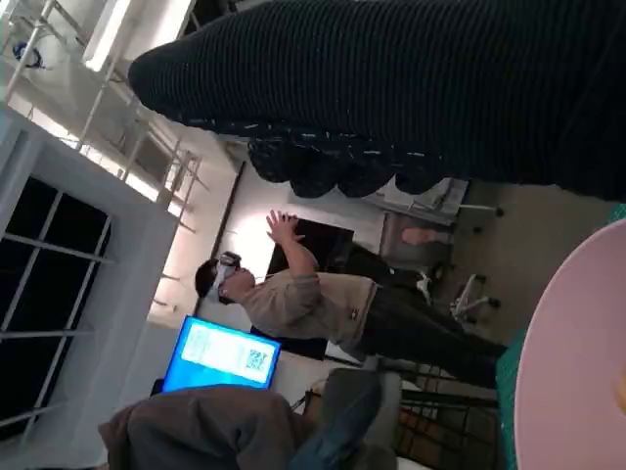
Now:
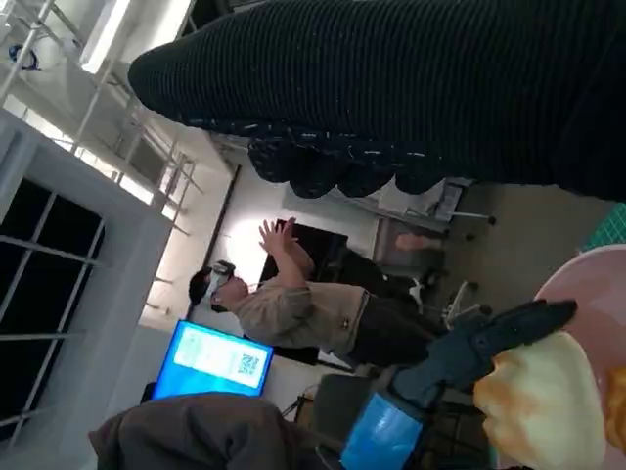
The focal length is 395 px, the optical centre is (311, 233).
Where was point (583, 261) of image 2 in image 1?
[600, 238]
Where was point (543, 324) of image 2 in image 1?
moved
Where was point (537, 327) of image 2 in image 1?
moved
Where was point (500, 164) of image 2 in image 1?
on the gripper
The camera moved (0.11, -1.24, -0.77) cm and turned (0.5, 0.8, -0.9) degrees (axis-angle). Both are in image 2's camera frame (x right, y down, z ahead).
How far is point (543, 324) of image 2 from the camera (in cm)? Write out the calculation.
In image 1: it moved, so can't triangulate
Depth by eye ≈ 23.4 cm
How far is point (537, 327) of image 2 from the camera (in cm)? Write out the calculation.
In image 1: it moved, so can't triangulate
Depth by eye ≈ 23.5 cm
